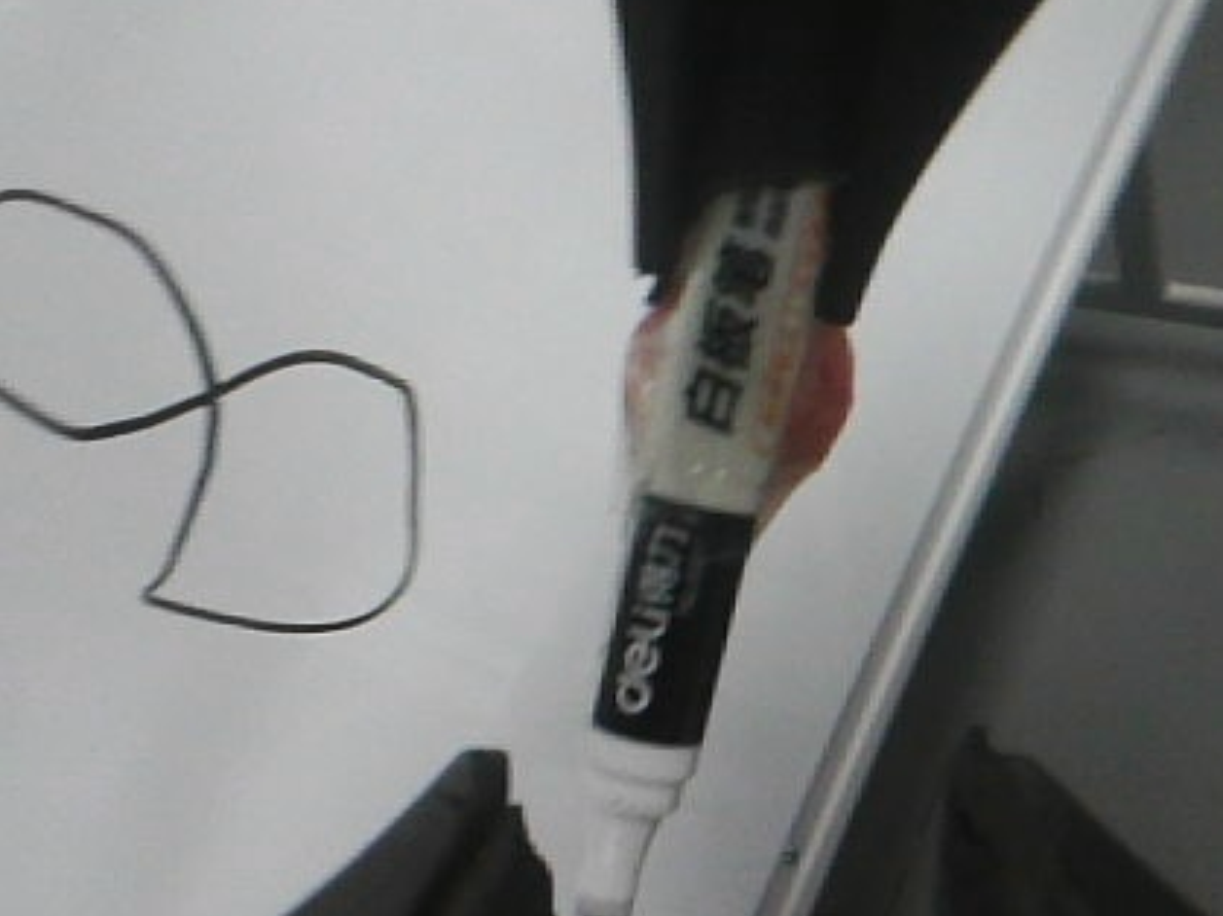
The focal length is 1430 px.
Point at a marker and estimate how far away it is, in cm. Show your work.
Position in the image: (734, 339)
Endpoints: (627, 559), (737, 589)
Apparent size = √((737 - 627)² + (589 - 559)²) = 114 px
Actual size ≈ 1.3 cm
Depth = focal length × actual size / apparent size = 1430 × 1.3 / 114 = 16.3 cm
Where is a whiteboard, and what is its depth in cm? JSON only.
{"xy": [340, 100], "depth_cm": 36.1}
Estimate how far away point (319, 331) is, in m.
0.355
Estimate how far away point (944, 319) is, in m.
0.472
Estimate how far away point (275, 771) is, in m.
0.343
